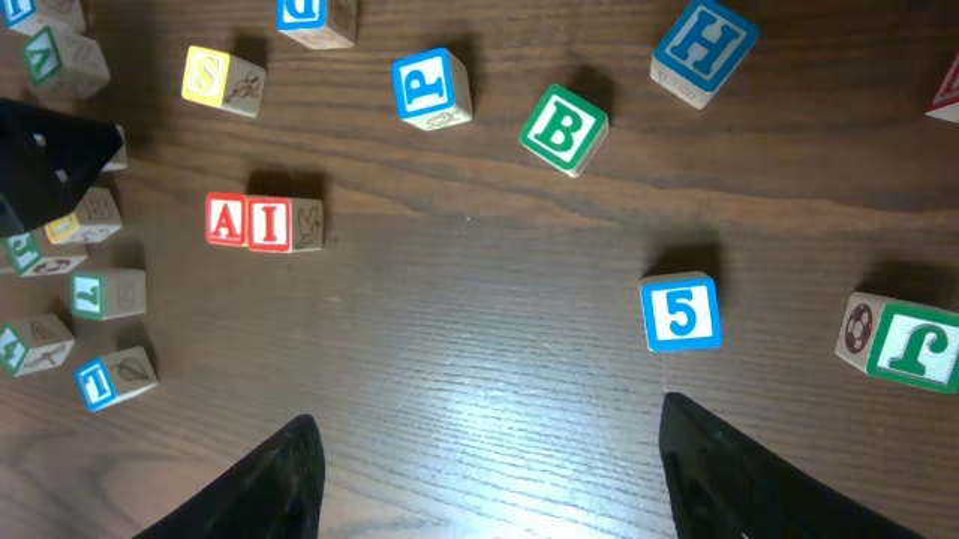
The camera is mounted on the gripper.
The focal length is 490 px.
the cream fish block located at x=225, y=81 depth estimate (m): 0.269
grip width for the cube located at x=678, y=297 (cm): 3.1
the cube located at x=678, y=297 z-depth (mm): 208
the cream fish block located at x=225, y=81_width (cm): 2.9
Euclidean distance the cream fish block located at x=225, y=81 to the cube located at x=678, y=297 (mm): 261
